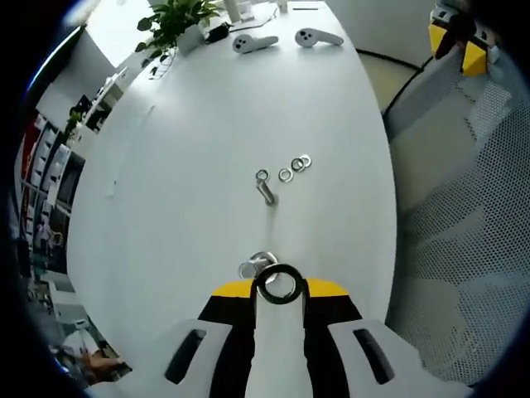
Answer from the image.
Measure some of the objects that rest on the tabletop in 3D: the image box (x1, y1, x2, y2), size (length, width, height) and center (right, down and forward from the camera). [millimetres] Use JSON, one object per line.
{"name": "silver metal bolt", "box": [256, 179, 276, 206], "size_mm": [10, 8, 61], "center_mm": [3, -4, 196]}

